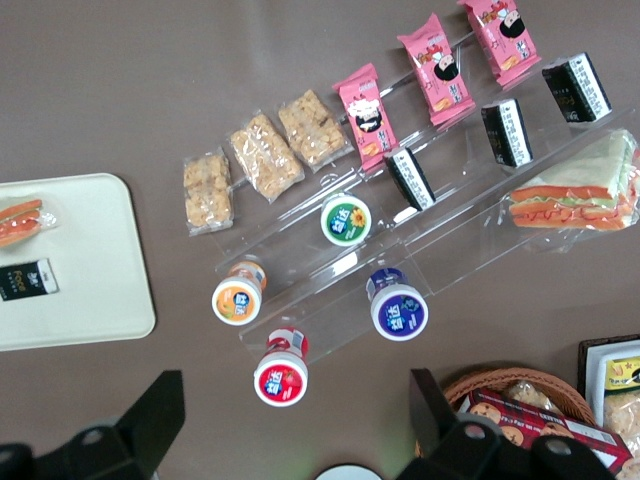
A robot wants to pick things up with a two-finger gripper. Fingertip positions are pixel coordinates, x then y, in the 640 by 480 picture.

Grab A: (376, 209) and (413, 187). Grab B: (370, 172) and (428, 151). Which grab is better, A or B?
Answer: B

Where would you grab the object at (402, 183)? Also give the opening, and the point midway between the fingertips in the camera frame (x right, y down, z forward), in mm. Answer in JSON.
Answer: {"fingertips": [[388, 188], [425, 167]], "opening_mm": 52, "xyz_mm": [100, -75, 467]}

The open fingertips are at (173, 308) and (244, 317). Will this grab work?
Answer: No

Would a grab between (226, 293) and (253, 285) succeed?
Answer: No

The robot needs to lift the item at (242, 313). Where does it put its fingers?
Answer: [[214, 277], [269, 308]]

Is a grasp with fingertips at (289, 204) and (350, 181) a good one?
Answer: No

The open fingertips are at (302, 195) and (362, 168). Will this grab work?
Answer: No

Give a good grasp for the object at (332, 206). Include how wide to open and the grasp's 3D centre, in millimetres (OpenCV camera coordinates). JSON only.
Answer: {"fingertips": [[314, 227], [375, 205]], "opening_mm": 75, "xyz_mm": [23, -28, 450]}

